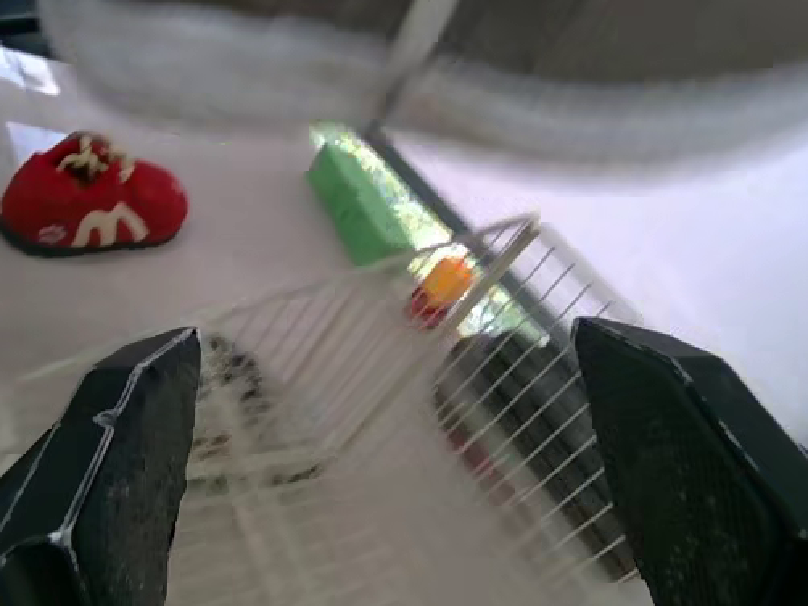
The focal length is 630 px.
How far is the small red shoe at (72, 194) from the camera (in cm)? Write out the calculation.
Physical span ≈ 12.6 cm
Edges: (4, 194), (184, 194)
Apparent span = 184 − 4 = 180 px
Distance = focal length × physical span / apparent span = 630 × 12.6 / 180 = 44.1 cm
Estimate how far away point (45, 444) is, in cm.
6.8
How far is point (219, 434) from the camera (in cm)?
33.6
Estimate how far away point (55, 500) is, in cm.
6.2
